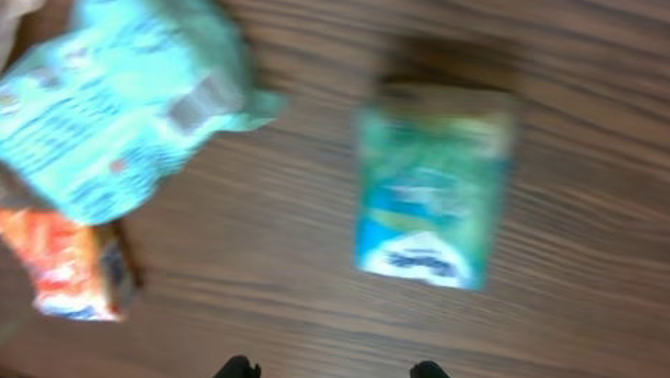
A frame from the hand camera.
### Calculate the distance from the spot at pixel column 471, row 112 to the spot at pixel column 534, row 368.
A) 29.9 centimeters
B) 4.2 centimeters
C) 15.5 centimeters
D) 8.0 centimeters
C) 15.5 centimeters

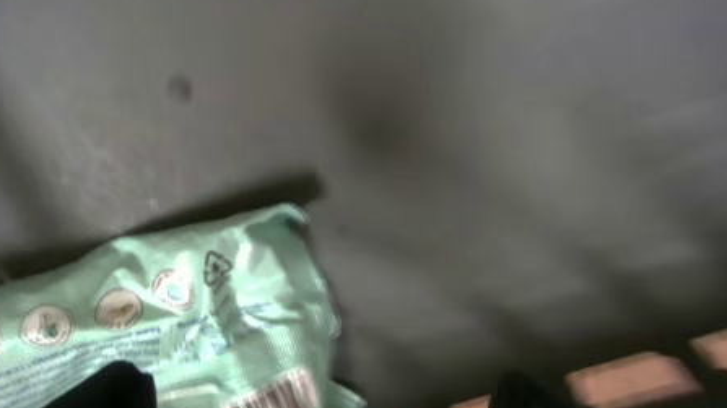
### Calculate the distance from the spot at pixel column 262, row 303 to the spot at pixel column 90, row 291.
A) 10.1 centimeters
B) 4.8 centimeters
B) 4.8 centimeters

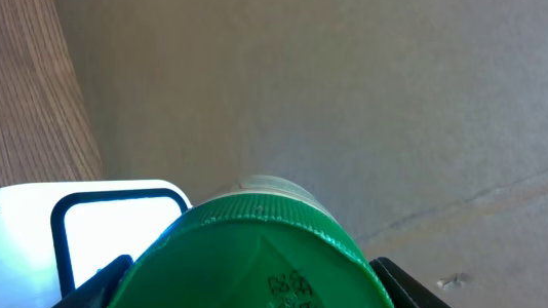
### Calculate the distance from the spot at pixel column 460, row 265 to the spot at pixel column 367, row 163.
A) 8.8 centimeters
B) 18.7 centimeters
A) 8.8 centimeters

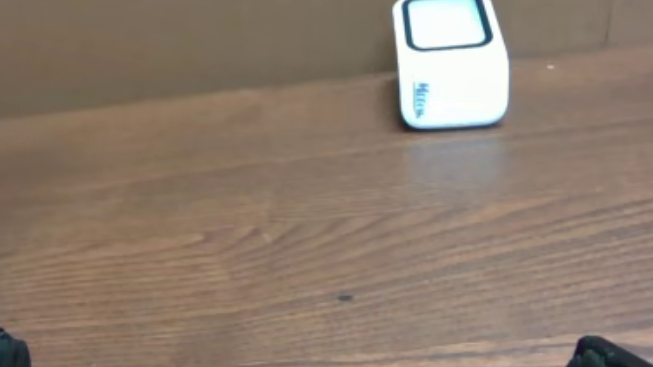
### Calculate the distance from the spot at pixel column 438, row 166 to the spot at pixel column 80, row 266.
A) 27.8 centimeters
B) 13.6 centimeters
A) 27.8 centimeters

